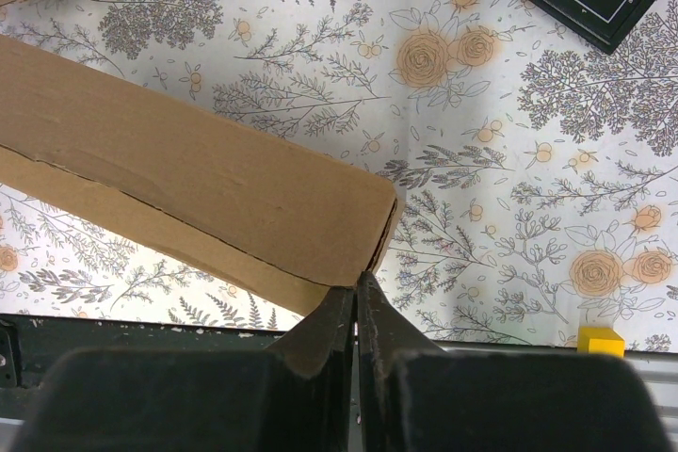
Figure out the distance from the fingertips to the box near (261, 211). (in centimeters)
4.4 centimeters.
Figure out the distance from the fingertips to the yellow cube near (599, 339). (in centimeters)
25.7 centimeters.
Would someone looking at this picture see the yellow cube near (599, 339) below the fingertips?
Yes.
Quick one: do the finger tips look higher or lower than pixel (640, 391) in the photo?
Higher.
